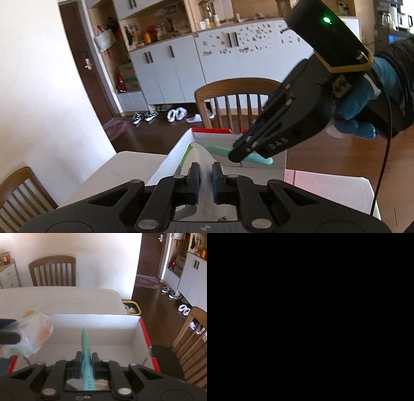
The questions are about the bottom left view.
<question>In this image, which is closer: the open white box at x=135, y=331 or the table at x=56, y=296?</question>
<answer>The open white box</answer>
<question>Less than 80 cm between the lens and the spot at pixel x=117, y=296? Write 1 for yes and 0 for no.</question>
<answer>1</answer>
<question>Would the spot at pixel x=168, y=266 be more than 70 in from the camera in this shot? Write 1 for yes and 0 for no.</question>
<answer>1</answer>
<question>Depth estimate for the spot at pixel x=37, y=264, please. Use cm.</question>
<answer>101.8 cm</answer>
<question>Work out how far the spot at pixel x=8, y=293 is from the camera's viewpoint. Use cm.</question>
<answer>56.6 cm</answer>
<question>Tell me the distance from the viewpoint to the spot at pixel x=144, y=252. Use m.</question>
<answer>2.522 m</answer>
